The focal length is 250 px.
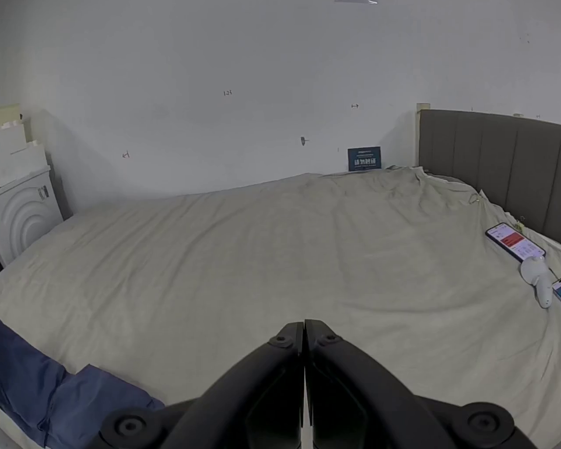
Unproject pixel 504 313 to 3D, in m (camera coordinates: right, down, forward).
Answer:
(0.373, 0.159, 0.288)

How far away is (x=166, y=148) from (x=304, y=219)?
0.898 m

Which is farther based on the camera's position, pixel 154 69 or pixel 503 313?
pixel 154 69

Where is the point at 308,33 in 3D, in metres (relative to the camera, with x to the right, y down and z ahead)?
(0.109, -0.897, 0.944)

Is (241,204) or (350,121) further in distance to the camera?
(350,121)

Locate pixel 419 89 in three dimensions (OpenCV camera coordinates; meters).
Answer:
(0.703, -0.701, 1.023)

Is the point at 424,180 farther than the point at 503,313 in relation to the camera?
Yes

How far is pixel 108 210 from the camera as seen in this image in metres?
1.137

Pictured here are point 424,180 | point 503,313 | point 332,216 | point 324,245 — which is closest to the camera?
point 503,313

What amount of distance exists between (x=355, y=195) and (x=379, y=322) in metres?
0.571

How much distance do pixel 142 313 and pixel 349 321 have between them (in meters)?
0.402

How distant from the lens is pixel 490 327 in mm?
279

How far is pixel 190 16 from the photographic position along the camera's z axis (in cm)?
90.1

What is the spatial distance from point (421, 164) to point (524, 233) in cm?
71.0

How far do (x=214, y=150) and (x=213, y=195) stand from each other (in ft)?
0.801

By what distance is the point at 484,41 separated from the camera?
84.0 cm

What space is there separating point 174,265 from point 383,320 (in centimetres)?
48.9

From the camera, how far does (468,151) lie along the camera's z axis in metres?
0.674

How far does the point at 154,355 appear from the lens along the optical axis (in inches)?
13.88

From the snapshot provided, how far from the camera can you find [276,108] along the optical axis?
1.106 meters

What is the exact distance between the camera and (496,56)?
866mm

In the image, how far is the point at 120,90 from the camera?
1.052 meters

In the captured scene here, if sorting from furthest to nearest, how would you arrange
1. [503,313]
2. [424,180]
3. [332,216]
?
1. [424,180]
2. [332,216]
3. [503,313]
